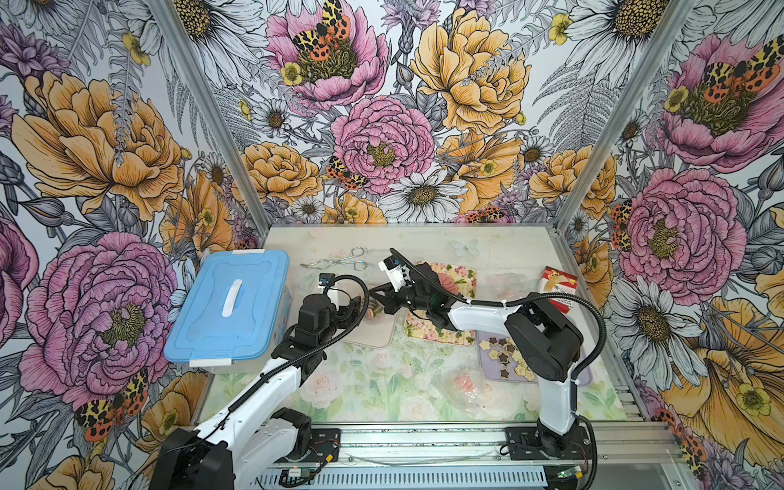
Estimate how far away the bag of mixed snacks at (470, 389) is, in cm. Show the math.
Opposite edges: (442, 389), (498, 389)
True span ≈ 15.7 cm
Apparent span = 498 - 442 = 56 px
Focal length ≈ 310 px
Distance = focal length * true span / apparent span = 310 * 15.7 / 56 = 86.9 cm
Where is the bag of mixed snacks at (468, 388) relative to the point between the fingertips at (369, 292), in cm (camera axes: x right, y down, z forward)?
26.5, 24.0, -7.8
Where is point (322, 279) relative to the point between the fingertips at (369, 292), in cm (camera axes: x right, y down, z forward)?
-9.3, -4.9, -15.9
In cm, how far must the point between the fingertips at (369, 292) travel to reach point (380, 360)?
20.2
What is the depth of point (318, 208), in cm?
122.7
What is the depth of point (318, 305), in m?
0.64
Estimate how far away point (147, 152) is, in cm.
69.7
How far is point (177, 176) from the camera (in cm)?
78.8
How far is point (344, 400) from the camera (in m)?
0.82
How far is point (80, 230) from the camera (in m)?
0.55
